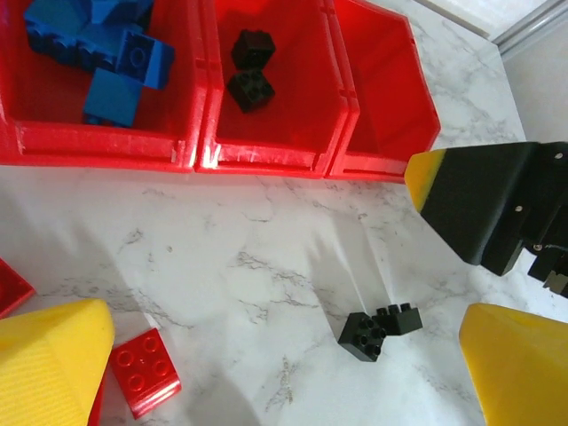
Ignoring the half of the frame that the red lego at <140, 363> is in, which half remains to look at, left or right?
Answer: right
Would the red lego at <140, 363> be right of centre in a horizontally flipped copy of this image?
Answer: yes
